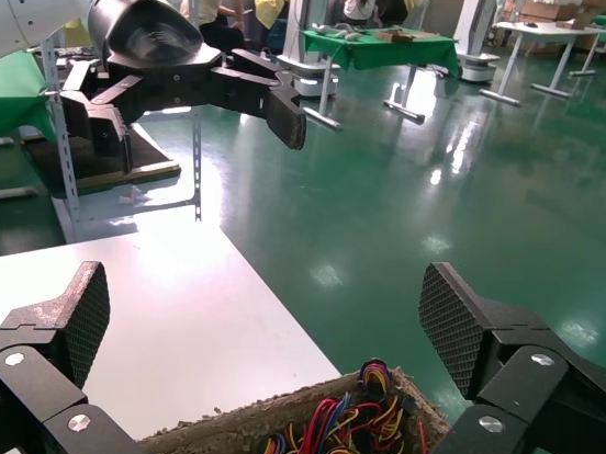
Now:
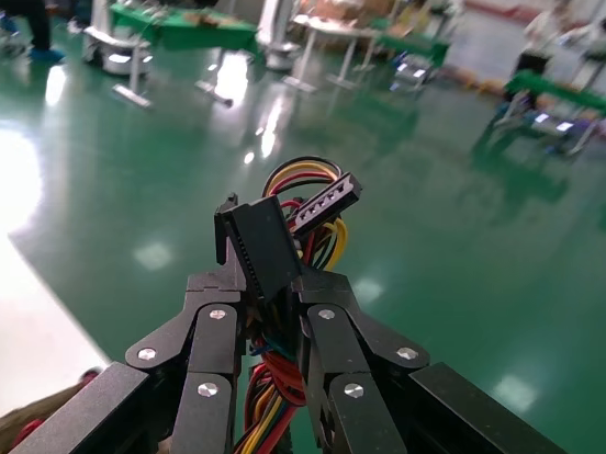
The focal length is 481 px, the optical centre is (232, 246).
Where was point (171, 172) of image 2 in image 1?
[360, 190]
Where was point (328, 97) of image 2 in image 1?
[535, 108]
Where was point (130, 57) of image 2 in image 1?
[319, 79]
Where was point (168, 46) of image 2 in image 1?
[358, 66]
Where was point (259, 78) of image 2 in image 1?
[451, 92]
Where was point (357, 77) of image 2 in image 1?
[573, 83]
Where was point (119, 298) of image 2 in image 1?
[310, 312]
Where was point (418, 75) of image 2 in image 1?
out of view
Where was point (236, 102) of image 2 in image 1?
[427, 118]
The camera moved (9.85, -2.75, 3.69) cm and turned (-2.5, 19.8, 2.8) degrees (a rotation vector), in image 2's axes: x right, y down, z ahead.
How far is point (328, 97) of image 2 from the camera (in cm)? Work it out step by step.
Same point in image 1: (535, 108)
Lens distortion: small
Corrected for the turn = (535, 108) rotated by (2.5, -19.8, -2.8) degrees = (334, 96)
Parallax in x = 334 - 328 = 6 px, too small to triangulate
Depth ≈ 480.4 cm
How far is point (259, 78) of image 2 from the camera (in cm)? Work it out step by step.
Same point in image 1: (451, 92)
Lens distortion: small
Corrected for the turn = (451, 92) rotated by (2.5, -19.8, -2.8) degrees = (266, 77)
Parallax in x = 266 - 259 = 7 px, too small to triangulate
Depth ≈ 484.6 cm
